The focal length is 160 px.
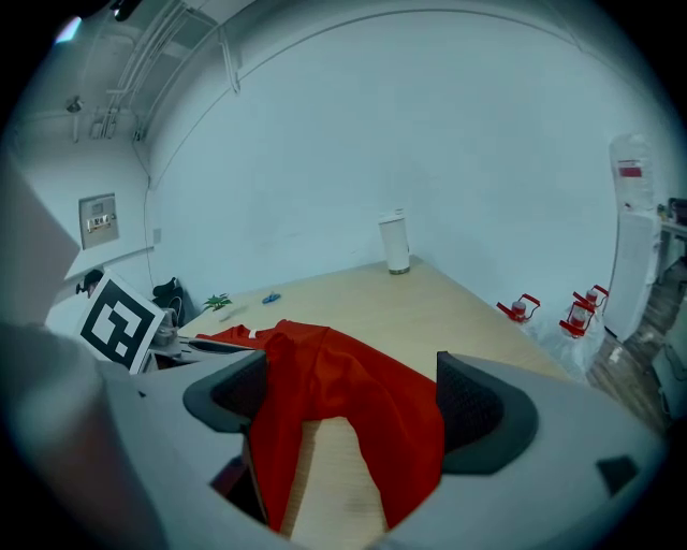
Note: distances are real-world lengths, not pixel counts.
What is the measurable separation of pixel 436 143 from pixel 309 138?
55.6cm

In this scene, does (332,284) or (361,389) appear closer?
(361,389)

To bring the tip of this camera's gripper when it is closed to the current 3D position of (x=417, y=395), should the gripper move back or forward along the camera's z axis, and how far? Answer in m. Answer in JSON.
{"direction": "forward", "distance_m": 0.026}

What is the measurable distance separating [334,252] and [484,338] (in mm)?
675

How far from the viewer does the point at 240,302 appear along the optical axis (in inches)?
25.38

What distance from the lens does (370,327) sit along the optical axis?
283 millimetres

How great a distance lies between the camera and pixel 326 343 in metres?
0.239

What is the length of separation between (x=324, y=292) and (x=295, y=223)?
1.462ft

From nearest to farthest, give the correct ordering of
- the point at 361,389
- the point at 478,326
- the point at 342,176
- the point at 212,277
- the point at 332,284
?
the point at 361,389 < the point at 478,326 < the point at 332,284 < the point at 342,176 < the point at 212,277

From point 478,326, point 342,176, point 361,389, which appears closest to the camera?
point 361,389

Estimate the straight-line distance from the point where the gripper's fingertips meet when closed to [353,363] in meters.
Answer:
0.087

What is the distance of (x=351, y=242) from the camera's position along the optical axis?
0.737 meters

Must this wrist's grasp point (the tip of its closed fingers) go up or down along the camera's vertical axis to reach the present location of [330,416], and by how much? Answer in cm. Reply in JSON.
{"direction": "down", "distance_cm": 9.5}

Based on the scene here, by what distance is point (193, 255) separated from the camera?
1103 millimetres

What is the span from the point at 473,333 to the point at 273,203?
3.030 ft

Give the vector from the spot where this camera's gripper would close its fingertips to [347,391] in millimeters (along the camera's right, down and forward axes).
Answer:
(9, 68, 40)

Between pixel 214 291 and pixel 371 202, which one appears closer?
pixel 371 202

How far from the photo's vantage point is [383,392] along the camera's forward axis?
138mm

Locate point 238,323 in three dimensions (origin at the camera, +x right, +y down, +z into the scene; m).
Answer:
(-0.320, 0.150, 0.428)

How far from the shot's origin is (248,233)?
0.870 m

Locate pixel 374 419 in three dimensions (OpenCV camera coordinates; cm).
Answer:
(2.6, 13.3, 11.8)

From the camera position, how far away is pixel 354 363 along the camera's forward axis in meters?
0.174

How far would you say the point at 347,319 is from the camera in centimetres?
32.7

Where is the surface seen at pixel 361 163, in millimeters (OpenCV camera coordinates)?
(68, -467, 612)

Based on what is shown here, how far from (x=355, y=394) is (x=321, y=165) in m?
0.804

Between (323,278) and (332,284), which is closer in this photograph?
(332,284)

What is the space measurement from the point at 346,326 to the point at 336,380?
0.142 metres
